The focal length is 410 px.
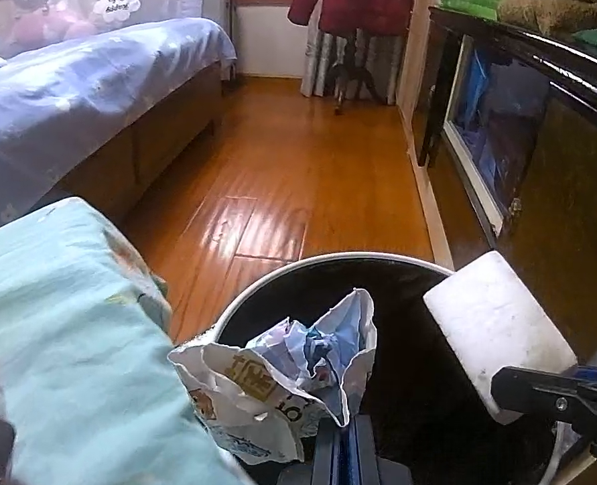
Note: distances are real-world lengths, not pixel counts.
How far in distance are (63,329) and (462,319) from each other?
0.220 metres

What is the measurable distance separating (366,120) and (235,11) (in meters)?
1.074

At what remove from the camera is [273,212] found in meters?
1.210

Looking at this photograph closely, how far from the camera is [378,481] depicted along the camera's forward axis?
0.077m

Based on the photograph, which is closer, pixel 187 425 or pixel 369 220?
pixel 187 425

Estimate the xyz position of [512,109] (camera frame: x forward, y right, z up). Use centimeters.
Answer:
(68.6, 38.8, 27.0)

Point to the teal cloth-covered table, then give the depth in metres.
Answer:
(70,334), 0.192 metres

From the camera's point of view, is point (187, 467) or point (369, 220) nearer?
point (187, 467)

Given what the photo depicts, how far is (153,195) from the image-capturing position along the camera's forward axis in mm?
1271

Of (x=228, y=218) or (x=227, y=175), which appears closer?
(x=228, y=218)

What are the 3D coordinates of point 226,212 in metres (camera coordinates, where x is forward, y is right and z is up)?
(1.200, -0.208, 0.092)

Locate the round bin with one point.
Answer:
(552,468)

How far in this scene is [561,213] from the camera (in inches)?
17.54

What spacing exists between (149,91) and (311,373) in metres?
1.035

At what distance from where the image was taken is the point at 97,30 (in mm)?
1539

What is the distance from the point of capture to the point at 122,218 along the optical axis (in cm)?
101.0

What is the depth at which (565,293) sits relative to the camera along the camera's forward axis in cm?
41.3

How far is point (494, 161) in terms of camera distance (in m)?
0.771

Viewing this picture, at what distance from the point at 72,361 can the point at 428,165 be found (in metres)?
1.328
